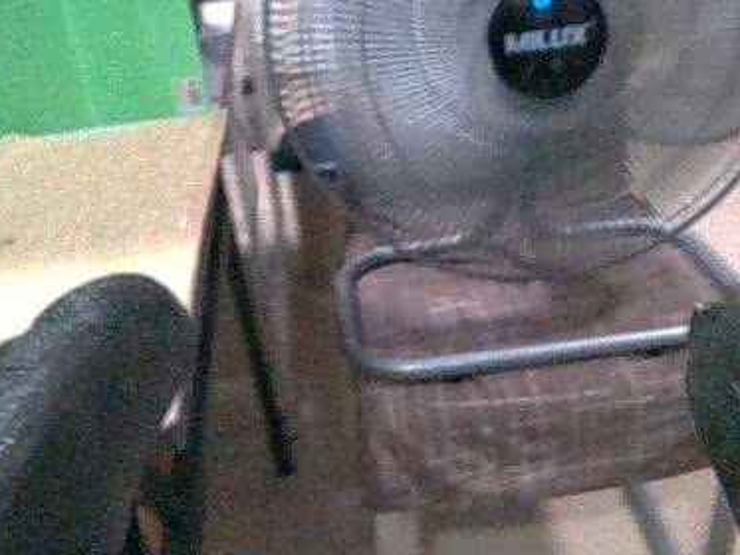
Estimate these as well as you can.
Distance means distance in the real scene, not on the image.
How far are pixel (x=340, y=316) and pixel (x=165, y=14) from each other?

35.9 centimeters

How far are pixel (x=606, y=371) and pixel (x=183, y=94) from each other?

41.8 centimeters

How far are pixel (x=364, y=296) and pixel (x=536, y=36) from each other?

34.0 centimeters

Of pixel (x=364, y=296) and pixel (x=606, y=371), which one is farther from the camera?

pixel (x=364, y=296)

Ranking pixel (x=340, y=316) and pixel (x=165, y=14) by distance from the camera, which comes out farther?

pixel (x=340, y=316)

